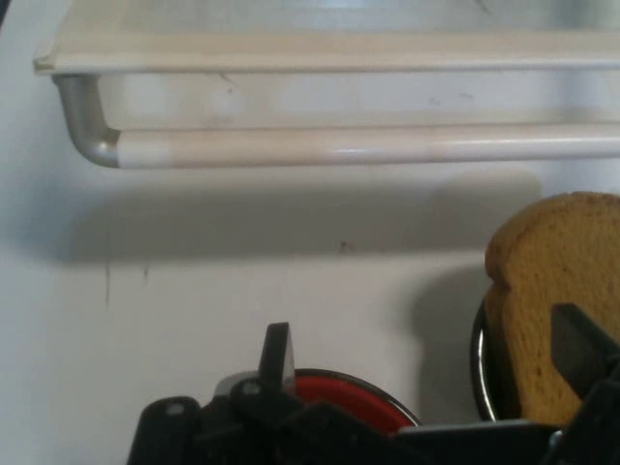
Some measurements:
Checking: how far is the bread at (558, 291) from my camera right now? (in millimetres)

around 300 mm

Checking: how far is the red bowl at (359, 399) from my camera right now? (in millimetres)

around 299 mm

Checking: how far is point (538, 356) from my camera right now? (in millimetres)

around 287 mm

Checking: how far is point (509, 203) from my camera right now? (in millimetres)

around 418 mm

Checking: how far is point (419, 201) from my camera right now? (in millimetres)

around 413 mm

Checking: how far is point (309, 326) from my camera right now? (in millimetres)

around 367 mm

